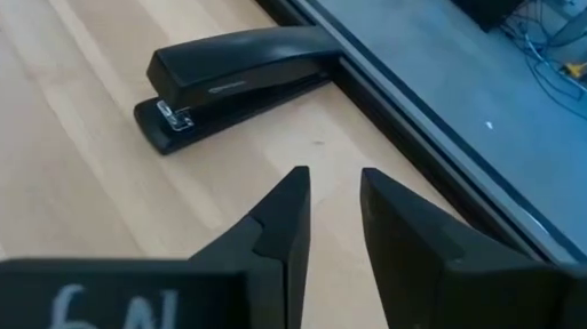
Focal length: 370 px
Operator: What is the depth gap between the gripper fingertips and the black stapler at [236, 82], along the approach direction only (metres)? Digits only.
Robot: 0.118
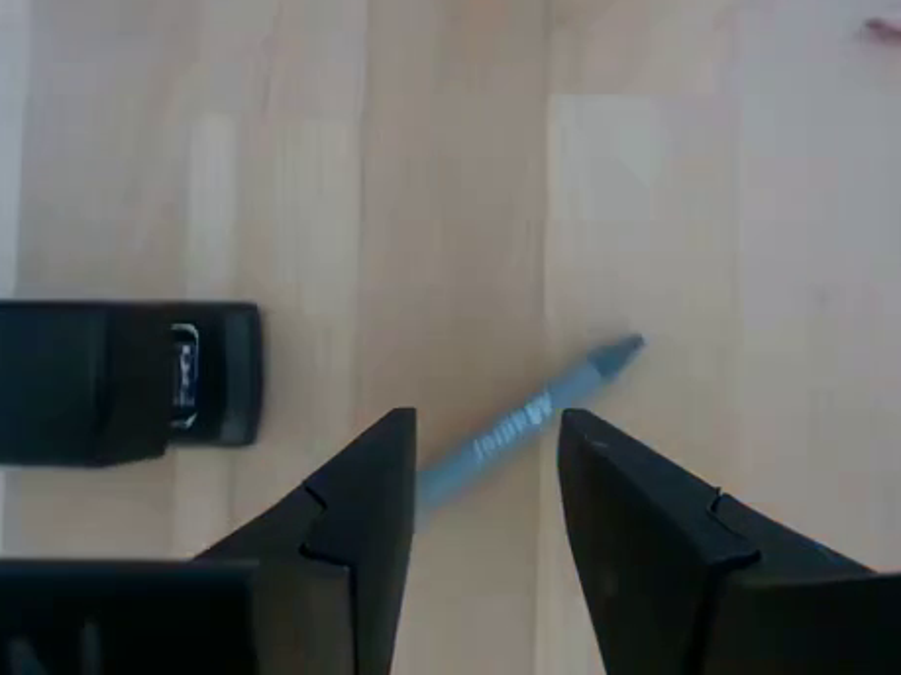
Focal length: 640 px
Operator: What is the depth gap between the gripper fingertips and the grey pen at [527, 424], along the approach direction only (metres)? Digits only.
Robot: 0.046
